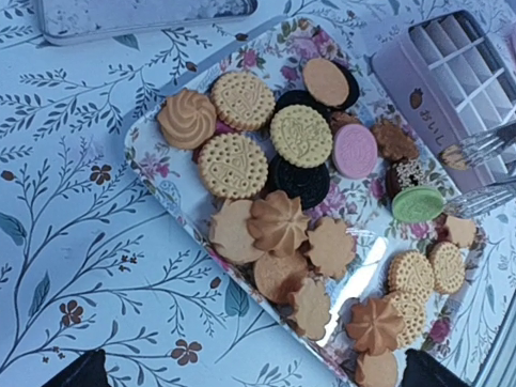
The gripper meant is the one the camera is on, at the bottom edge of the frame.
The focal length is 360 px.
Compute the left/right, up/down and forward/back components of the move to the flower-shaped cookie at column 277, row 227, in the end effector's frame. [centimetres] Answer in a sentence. The gripper should go 1.3 centimetres to the right, 3.0 centimetres down and 13.1 centimetres forward.
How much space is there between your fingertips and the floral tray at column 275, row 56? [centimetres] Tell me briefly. roughly 25.9 centimetres
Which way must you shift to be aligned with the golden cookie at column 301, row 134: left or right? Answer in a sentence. I'm going with right.
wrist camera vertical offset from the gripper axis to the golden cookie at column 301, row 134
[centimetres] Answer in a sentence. Shift 1.4 centimetres up to line up.
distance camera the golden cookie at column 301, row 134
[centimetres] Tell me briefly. 25.4 centimetres.
